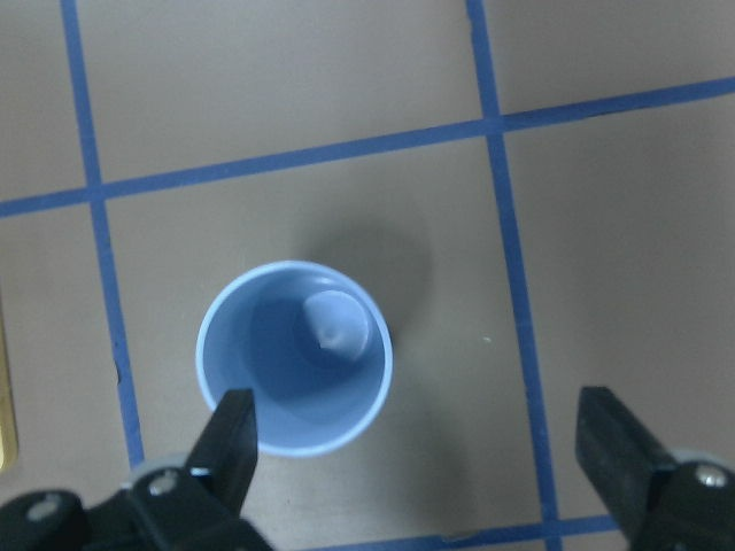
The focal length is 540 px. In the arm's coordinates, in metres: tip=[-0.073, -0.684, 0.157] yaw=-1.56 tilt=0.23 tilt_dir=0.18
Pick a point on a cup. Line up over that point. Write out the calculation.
Cup: pixel (294, 333)
Spot straight below the gripper: (414, 346)
Offset right in the image ≈ -0.069 m
Offset up in the image ≈ 0.009 m
Image right, in the arm's axes = (cos(yaw), sin(yaw)) = (cos(-1.56), sin(-1.56)) = (0.011, -1.000)
Image up, in the arm's axes = (-sin(yaw), cos(yaw)) = (1.000, 0.011)
Move = offset right × image right + offset up × image up = -0.069 × (0.011, -1.000) + 0.009 × (1.000, 0.011) = (0.008, 0.069) m
Goal = tip + move = (-0.073, -0.684) + (0.008, 0.069) = (-0.065, -0.615) m
Distance to move = √(0.008² + 0.069²) = 0.069 m
Lined up already (within 0.02 m)? 0.069 ≥ 0.02, so no
